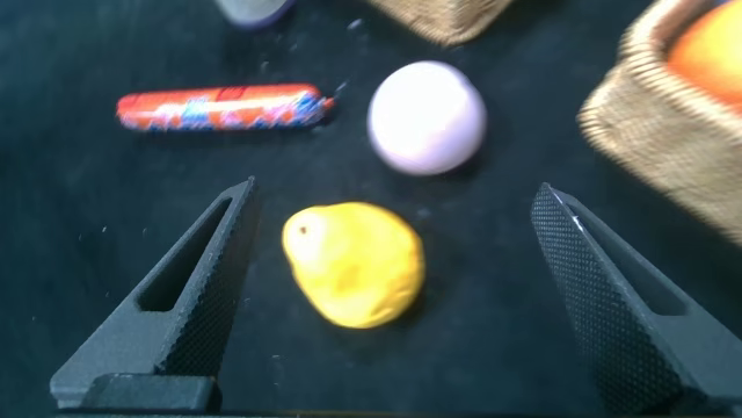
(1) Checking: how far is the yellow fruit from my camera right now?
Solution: Maybe 6.9 inches.
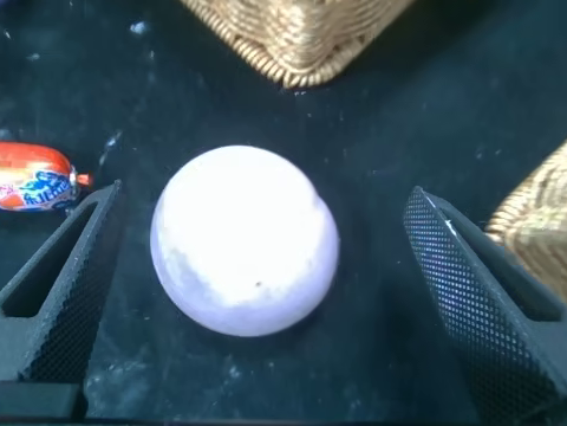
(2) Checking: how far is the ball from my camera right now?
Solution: Maybe 4.7 inches.
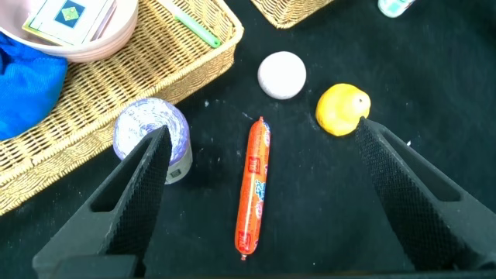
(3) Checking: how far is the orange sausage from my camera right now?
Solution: Maybe 11.9 inches.
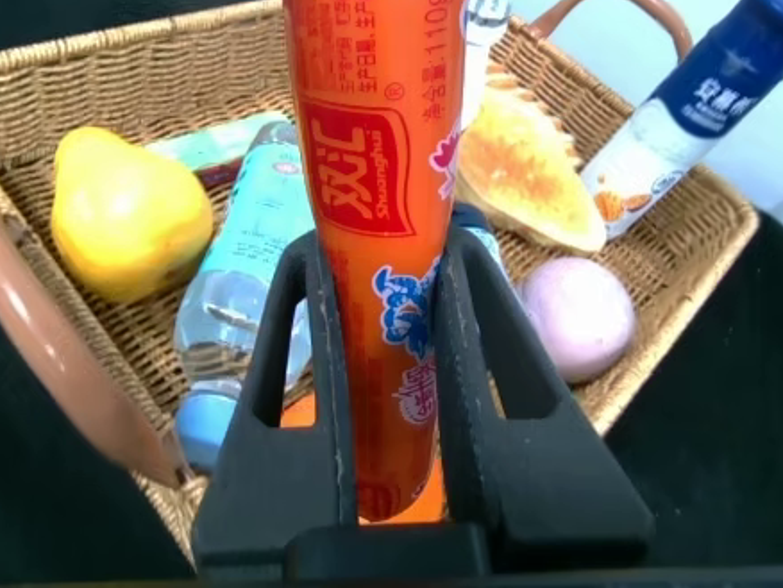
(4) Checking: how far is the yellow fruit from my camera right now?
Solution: Maybe 9.0 inches.
